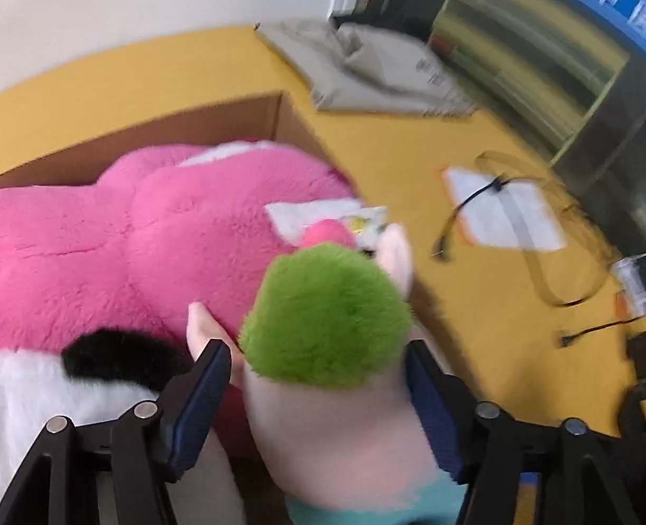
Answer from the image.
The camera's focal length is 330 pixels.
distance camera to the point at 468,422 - 7.3 cm
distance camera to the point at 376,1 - 61.9 cm
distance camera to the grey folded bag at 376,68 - 40.8 cm
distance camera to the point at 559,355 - 27.1 cm
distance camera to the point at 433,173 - 37.1 cm
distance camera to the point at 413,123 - 43.1 cm
